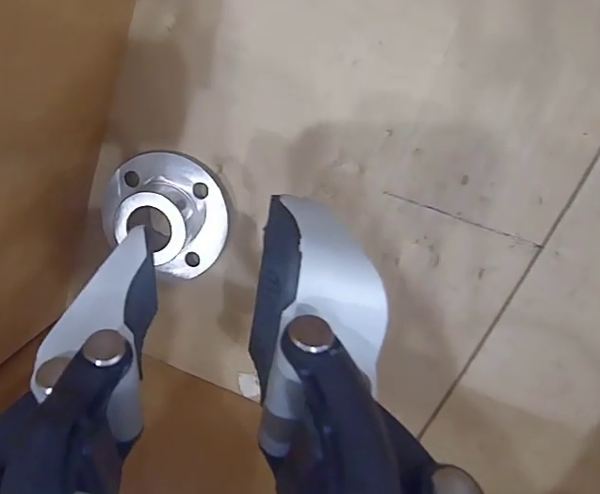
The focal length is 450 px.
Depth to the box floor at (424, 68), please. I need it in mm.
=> About 169 mm
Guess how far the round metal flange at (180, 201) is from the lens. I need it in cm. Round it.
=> About 17 cm
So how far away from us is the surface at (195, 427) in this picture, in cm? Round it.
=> About 18 cm
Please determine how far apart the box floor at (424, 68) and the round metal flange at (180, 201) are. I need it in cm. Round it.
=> About 10 cm
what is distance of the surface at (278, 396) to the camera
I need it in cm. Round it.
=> About 9 cm
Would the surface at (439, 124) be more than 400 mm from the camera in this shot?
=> No
